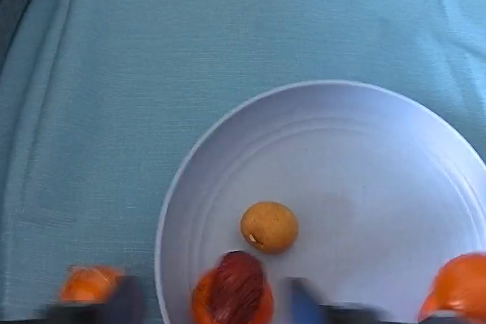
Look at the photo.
Query: Does the small tan fruit at 269,225 measure wider than 40mm across? True or false?
Result: False.
Query: Find the distance between the small tan fruit at 269,225 and the camera. No need to be exact. Tell me briefly.
Result: Around 201mm.
Query: Not the pixel distance, the real one: how far is the pale blue plate at 388,192 from the small tan fruit at 269,225? No need to be exact. Answer in a sentence.
Result: My estimate is 77mm.
